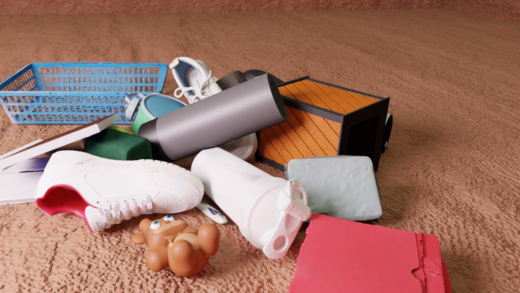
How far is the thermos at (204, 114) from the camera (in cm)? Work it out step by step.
Edge pixels: (152, 148), (281, 95)
Actual size across the line of sight ≈ 23.2 cm
Size in the image = √((281 - 152)² + (148 - 95)²) = 139 px
Focal length ≈ 440 px
Distance = focal length × actual size / size in the image = 440 × 23.2 / 139 = 73.4 cm
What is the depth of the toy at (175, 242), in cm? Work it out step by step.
Edge pixels: (131, 239), (219, 239)
Actual size across the line of sight ≈ 11.1 cm
Size in the image = 219 - 131 = 88 px
Distance = focal length × actual size / size in the image = 440 × 11.1 / 88 = 55.5 cm
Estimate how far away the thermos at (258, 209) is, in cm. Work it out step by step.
Edge pixels: (198, 152), (297, 232)
Actual size across the line of sight ≈ 18.4 cm
Size in the image = √((297 - 198)² + (232 - 152)²) = 127 px
Distance = focal length × actual size / size in the image = 440 × 18.4 / 127 = 63.7 cm
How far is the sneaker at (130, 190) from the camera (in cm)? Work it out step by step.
Edge pixels: (38, 182), (200, 202)
Actual size across the line of sight ≈ 23.3 cm
Size in the image = √((200 - 38)² + (202 - 182)²) = 163 px
Distance = focal length × actual size / size in the image = 440 × 23.3 / 163 = 62.9 cm
